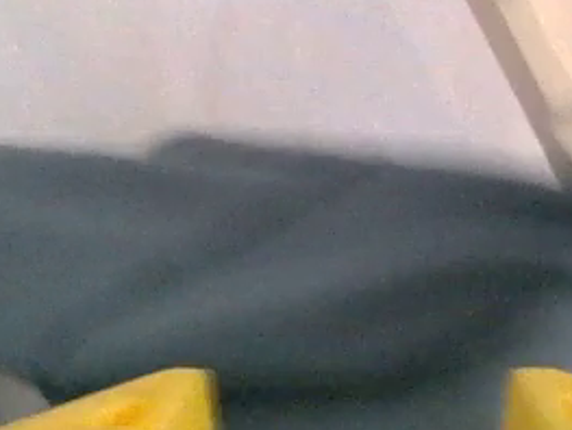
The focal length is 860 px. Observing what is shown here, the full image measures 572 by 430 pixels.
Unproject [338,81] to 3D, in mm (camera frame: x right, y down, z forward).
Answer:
(35, -90, 568)

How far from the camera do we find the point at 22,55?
420 millimetres

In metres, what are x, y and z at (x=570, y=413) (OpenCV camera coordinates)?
(0.027, 0.018, 0.081)

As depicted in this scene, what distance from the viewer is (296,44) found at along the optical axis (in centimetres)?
54.6

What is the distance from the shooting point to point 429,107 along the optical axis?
0.629 metres

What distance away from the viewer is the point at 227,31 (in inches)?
20.09

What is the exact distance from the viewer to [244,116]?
1.669 ft

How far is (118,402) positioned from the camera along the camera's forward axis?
0.289ft

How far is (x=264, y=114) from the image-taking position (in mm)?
520

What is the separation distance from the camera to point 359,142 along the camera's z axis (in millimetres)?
571

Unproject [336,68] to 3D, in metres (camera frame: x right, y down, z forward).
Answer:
(0.034, -0.099, 0.569)

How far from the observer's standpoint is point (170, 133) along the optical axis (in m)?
0.471
